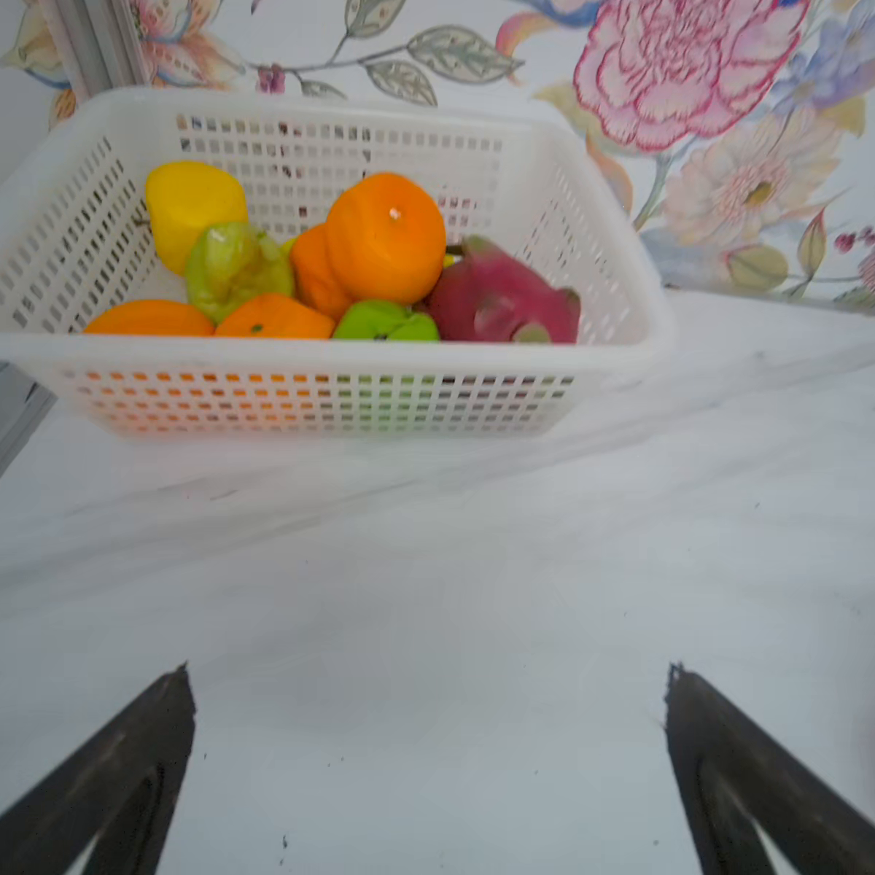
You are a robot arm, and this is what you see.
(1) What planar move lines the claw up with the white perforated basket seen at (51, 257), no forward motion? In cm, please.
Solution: left by 20.9 centimeters, up by 4.4 centimeters
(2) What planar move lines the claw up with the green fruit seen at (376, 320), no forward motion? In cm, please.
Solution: left by 3.1 centimeters, up by 1.2 centimeters
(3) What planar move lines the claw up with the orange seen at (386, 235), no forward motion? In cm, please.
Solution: left by 2.5 centimeters, up by 5.2 centimeters
